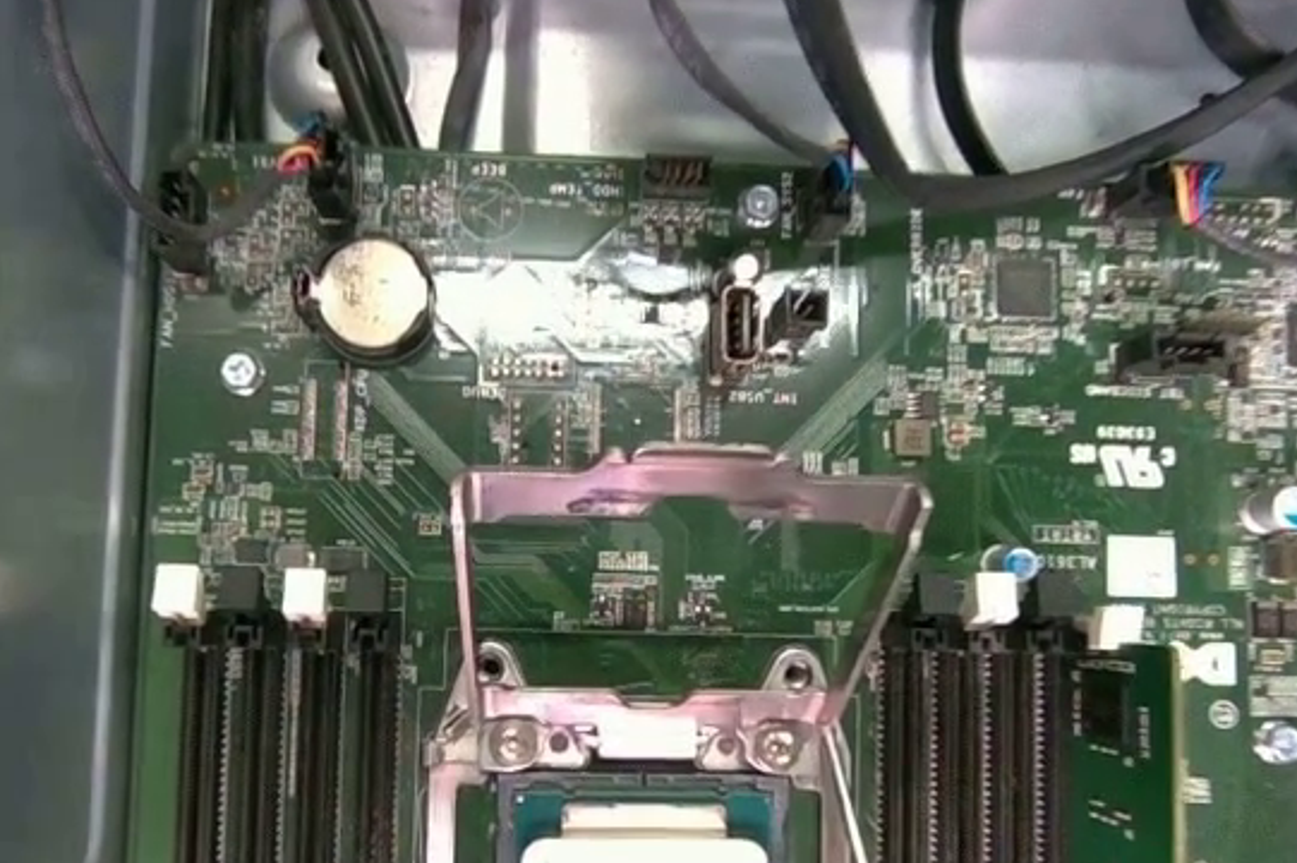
The straight-line distance between the green motherboard seen at [1104, 391] and the chip seen at [1024, 281] is 2.6 cm.
The physical width of the chip seen at [1024, 281] comes out to 1.2 cm.
In this image, the depth of the green motherboard seen at [1104, 391] is roughly 18.2 cm.
